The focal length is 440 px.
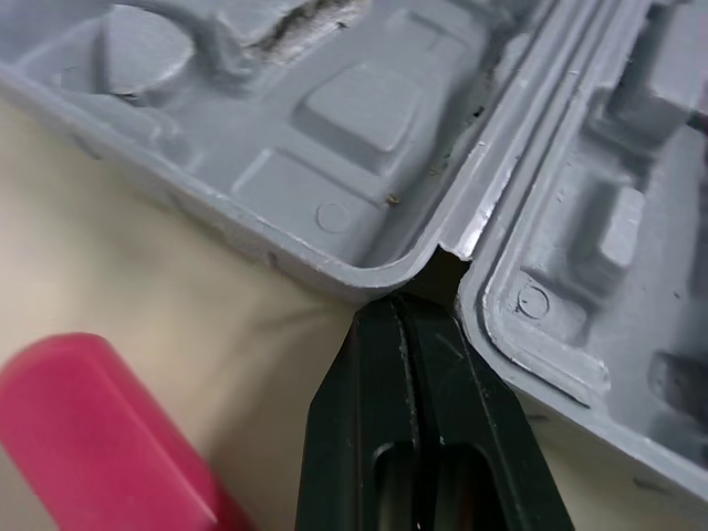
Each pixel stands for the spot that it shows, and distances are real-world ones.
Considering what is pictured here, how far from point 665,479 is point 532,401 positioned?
0.023 m

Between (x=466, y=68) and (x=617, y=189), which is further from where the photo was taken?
(x=466, y=68)

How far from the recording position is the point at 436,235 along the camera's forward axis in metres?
0.083

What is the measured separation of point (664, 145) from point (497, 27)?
2.40 inches

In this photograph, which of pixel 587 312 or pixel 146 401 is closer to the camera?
pixel 146 401

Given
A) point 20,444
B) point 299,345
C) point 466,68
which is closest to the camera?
point 20,444

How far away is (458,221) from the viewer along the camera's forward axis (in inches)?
3.36

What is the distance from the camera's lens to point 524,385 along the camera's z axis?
0.074 m

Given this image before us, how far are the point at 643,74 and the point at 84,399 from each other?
152 millimetres

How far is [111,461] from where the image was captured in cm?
7.2

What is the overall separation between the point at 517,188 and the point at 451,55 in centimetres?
6.3

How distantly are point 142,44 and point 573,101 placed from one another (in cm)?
10.7

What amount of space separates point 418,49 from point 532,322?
0.292 feet

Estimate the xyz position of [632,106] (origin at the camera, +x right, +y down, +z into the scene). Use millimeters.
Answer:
(73, -42, 118)

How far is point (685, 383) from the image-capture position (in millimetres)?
99

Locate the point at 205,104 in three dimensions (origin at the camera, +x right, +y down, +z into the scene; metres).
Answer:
(-0.040, -0.040, 0.112)

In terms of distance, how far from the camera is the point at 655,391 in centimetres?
9.7

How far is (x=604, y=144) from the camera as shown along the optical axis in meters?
0.123

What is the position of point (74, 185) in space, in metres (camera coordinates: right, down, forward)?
(-0.068, -0.018, 0.103)

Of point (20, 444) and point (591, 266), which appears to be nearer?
point (20, 444)

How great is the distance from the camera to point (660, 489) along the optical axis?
0.075 m

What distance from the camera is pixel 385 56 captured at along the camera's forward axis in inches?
5.15

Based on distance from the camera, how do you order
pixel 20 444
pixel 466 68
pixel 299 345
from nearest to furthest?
pixel 20 444, pixel 299 345, pixel 466 68
